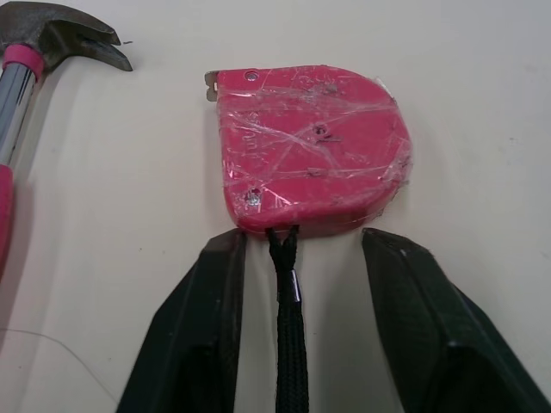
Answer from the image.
Q1. Who is nearer to the camera, the spot at pixel (508,171) or the spot at pixel (415,264)?
A1. The spot at pixel (415,264).

Q2. Who is nearer to the camera, the spot at pixel (173,178) or the spot at pixel (430,300)?
A2. The spot at pixel (430,300).

Q3. So how far away from us is the spot at pixel (507,151) in this picture?
A3. 117mm.

Q4. What's the spatial distance between the spot at pixel (430,300) and the spot at pixel (145,213)?
A4. 84mm.

Q5. Could you estimate how far the spot at pixel (145,213) is from the camera?
A5. 107mm.

Q6. how far is the spot at pixel (498,260) from the spot at pixel (508,171) in real life
A6. 34mm.

Q7. Tell me the distance from the camera to the spot at pixel (498,260).
A7. 100mm.

